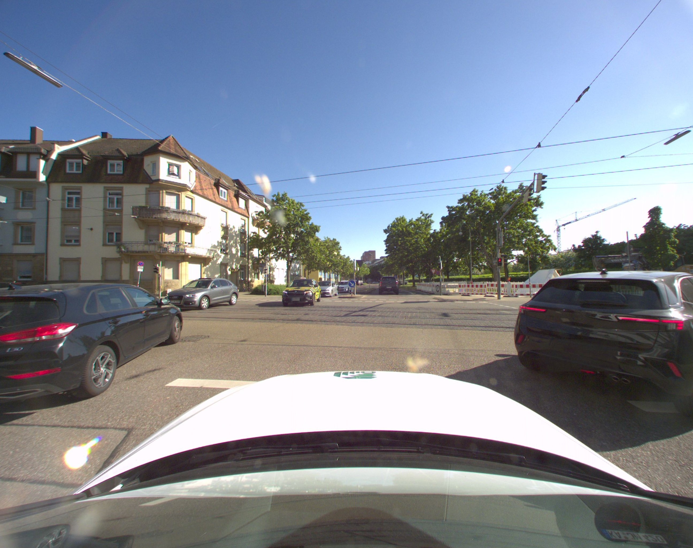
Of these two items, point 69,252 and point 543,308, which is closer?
point 543,308

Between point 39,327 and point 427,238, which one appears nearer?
point 39,327

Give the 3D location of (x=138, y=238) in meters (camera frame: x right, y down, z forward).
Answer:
(-20.63, -3.26, 25.19)

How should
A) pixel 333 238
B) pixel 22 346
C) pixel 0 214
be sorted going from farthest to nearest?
pixel 333 238 > pixel 0 214 > pixel 22 346

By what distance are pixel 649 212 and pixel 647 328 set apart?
27528 mm

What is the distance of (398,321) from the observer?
27.5 feet

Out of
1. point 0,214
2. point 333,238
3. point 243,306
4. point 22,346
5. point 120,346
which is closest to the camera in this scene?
point 22,346

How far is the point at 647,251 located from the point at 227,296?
30.8m

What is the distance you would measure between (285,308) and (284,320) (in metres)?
4.42

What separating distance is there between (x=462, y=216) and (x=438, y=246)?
16.2 feet

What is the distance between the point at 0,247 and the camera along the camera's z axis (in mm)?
24278

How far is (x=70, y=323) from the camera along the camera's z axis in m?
3.06

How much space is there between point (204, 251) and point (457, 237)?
100ft

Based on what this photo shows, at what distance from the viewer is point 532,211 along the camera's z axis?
3012 cm

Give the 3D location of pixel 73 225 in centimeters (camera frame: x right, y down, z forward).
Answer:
(-2673, -444, 2498)

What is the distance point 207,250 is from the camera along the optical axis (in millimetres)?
30049

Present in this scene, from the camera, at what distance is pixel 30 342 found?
2.81 metres

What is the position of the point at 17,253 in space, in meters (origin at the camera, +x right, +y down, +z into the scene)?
(-31.40, -1.79, 24.39)

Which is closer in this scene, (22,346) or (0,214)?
(22,346)

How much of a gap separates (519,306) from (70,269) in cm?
3623

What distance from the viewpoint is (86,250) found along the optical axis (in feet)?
81.6

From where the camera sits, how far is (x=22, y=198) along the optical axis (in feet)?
81.6

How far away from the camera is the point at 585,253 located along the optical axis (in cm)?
3370
